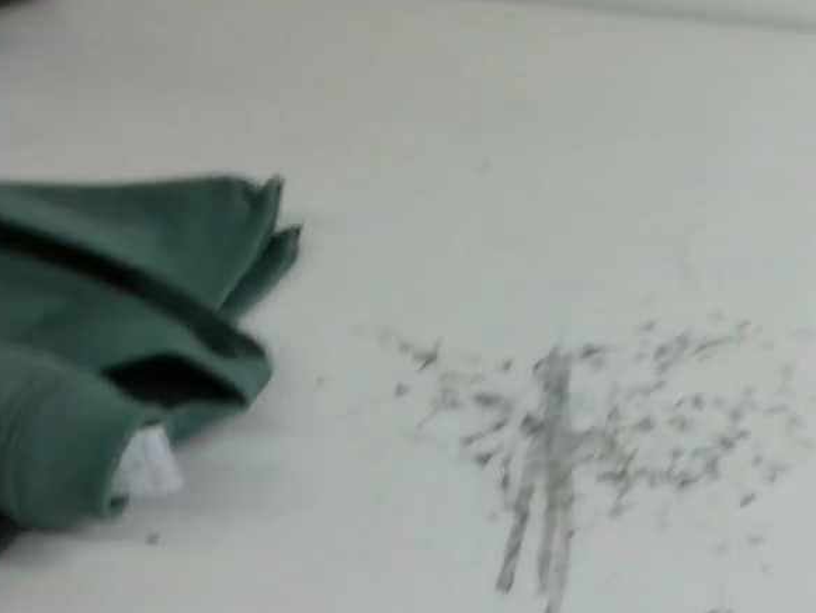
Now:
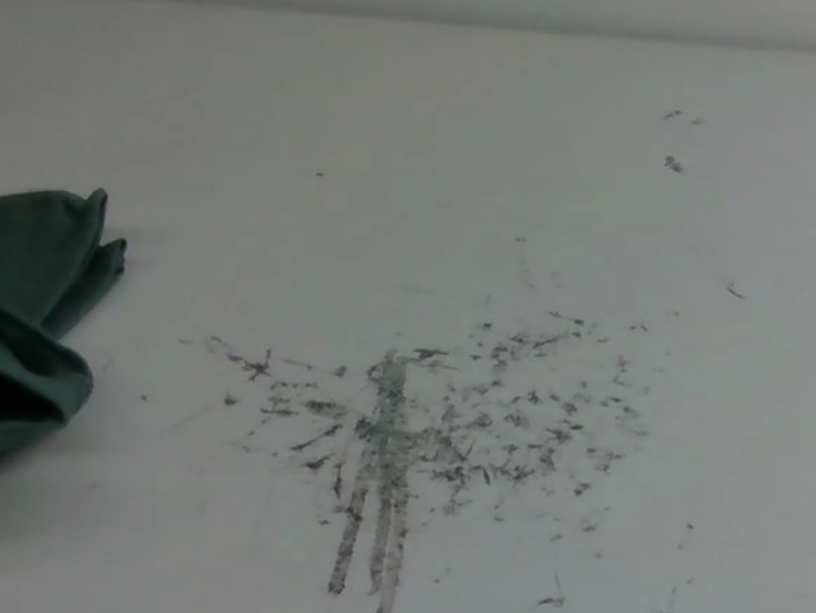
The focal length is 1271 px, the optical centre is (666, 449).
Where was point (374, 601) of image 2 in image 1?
[542, 600]
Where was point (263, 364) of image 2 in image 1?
[433, 355]
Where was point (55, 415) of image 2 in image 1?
[237, 398]
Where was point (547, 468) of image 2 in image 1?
[712, 476]
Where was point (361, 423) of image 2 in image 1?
[527, 420]
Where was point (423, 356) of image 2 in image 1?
[588, 353]
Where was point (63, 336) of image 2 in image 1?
[242, 319]
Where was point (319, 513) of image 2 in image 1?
[488, 509]
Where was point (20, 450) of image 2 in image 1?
[204, 430]
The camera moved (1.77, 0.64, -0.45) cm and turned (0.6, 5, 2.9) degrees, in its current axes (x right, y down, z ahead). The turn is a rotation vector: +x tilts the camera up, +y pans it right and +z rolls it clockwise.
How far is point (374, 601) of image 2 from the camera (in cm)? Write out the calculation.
Match in image 1: (542, 600)
Lens distortion: small
Without the rotation = (542, 600) rotated by (-0.6, -5, -2.9) degrees = (437, 624)
Parallax in x = 437 - 374 = 63 px
Pixels from centre = 437 - 666 = -229 px
Depth = (focal length · move right - pixels from centre · move ahead) / parallax = (1271 · 1.77 - (-229) · (-0.45)) / 63 = (2249.67 - 103.05) / 63 = 2146.62 / 63 = 34.1 cm
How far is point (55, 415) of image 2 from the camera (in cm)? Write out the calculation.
Match in image 1: (237, 398)
Lens distortion: small
Without the rotation = (237, 398) rotated by (-0.6, -5, -2.9) degrees = (108, 435)
Parallax in x = 108 - 55 = 53 px
Pixels from centre = 108 - 666 = -558 px
Depth = (focal length · move right - pixels from centre · move ahead) / parallax = (1271 · 1.77 - (-558) · (-0.45)) / 53 = (2249.67 - 251.1) / 53 = 1998.57 / 53 = 37.7 cm
